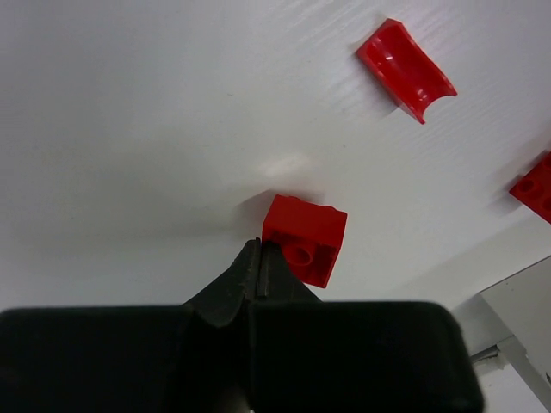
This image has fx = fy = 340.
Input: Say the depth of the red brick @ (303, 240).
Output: 138 mm
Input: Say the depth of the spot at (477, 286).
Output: 235 mm
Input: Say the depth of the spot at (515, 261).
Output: 227 mm
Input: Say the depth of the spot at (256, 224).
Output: 161 mm
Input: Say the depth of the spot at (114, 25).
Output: 103 mm
